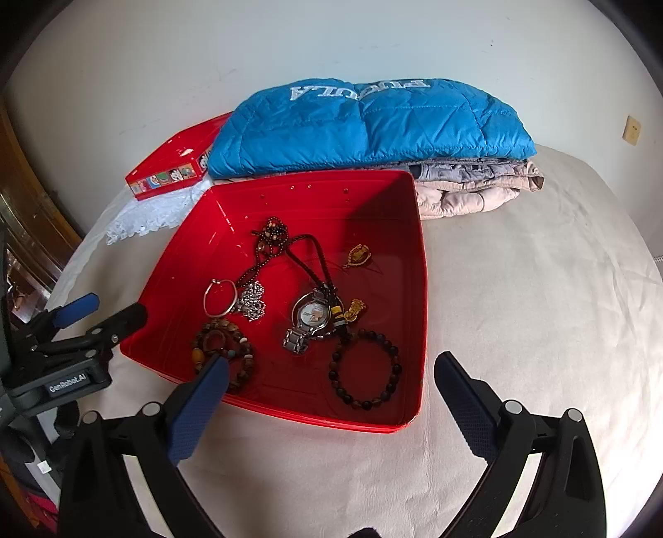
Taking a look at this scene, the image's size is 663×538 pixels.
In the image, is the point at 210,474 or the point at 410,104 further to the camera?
the point at 410,104

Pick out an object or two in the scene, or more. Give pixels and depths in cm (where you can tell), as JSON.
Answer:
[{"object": "silver chain", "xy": [253, 300]}, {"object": "folded blue jacket", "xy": [365, 124], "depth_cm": 27.2}, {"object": "brown bead bracelet", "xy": [222, 352]}, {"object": "large red tray", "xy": [381, 199], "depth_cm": 27.0}, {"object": "wristwatch", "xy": [312, 319], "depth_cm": 22.5}, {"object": "smaller red box", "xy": [170, 166], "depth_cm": 37.3}]

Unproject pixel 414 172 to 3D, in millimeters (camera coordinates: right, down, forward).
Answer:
(100, -134, 279)

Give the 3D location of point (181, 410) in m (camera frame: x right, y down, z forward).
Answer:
(-0.049, 0.042, 0.065)

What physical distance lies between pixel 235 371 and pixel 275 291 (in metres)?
0.092

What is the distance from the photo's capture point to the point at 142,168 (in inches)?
17.26

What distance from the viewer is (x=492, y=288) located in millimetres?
220

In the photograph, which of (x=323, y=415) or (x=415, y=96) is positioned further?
(x=415, y=96)

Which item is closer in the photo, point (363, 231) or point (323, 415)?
point (323, 415)

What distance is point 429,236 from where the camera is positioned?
0.884 ft

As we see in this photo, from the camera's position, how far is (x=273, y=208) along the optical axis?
30.9 centimetres

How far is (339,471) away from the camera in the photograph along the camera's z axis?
153 mm

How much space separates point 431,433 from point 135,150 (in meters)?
1.016

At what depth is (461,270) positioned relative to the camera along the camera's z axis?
238 mm

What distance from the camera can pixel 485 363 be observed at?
0.181m

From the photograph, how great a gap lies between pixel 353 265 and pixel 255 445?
0.639 feet

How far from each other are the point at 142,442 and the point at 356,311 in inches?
7.71

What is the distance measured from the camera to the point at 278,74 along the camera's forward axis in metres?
0.417
